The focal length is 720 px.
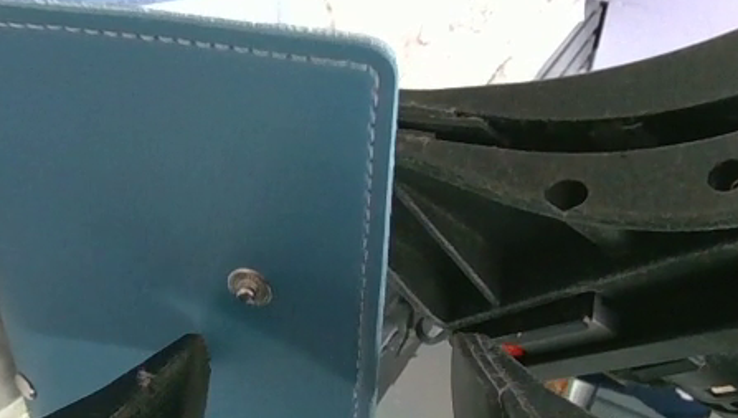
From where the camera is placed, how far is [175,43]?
0.109 meters

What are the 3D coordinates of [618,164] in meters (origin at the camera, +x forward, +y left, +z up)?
(0.161, -0.055, 0.010)

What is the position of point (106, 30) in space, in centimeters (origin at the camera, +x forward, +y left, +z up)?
(11.1, 4.0, 2.7)

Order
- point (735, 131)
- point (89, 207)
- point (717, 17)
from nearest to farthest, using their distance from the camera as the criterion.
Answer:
point (89, 207) < point (735, 131) < point (717, 17)

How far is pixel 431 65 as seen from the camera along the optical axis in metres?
0.359

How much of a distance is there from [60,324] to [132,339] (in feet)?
0.055

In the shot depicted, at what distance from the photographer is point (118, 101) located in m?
0.116

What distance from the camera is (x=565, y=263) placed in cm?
18.0

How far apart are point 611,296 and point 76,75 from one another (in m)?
0.130

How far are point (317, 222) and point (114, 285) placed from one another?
4.6cm

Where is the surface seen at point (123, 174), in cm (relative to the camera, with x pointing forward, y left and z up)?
(12.3, 4.2, 0.6)

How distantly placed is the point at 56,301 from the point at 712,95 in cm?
14.7

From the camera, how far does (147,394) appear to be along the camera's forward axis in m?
0.105

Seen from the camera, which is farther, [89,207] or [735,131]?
[735,131]

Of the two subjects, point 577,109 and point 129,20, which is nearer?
point 129,20

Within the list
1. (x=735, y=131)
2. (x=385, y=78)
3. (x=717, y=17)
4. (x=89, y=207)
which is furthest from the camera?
(x=717, y=17)

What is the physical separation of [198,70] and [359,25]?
6.82 inches

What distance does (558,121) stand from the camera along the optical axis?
17.3cm

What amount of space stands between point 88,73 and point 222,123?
0.023 meters

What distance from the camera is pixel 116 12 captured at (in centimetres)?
10.9

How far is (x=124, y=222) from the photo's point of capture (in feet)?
0.423

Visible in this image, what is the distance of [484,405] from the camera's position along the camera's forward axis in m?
0.112

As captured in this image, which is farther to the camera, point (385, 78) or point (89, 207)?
point (89, 207)
